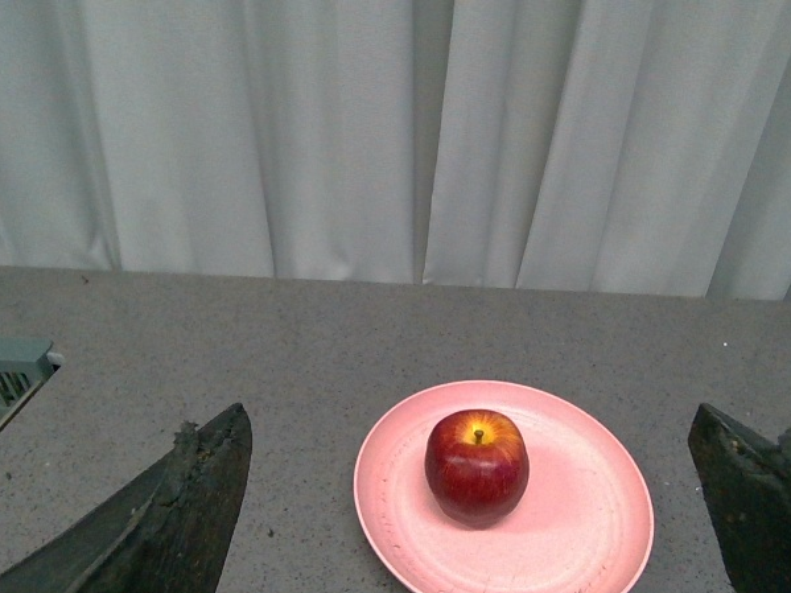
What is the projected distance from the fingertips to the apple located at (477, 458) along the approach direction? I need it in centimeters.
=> In the gripper's forward direction, the gap from the tips to the apple located at (477, 458) measures 19.1 cm.
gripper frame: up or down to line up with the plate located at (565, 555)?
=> In the gripper frame, the vertical direction toward the plate located at (565, 555) is down.
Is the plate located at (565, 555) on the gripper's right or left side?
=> The plate located at (565, 555) lies to the gripper's right.
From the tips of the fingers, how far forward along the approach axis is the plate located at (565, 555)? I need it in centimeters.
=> The approach-axis offset between the TCP and the plate located at (565, 555) is 16.8 cm.
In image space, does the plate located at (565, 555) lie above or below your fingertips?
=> The plate located at (565, 555) appears below the fingertips in the photo.
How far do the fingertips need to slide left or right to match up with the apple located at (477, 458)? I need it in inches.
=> The lateral offset of the apple located at (477, 458) from the gripper fingertips is 1.3 in right.
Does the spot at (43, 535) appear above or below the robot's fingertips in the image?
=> The spot at (43, 535) appears below the robot's fingertips in the image.
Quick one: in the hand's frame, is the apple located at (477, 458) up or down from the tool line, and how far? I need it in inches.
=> The TCP, moving up or down in gripper coordinates to center on the apple located at (477, 458), needs to go 7.7 in down.
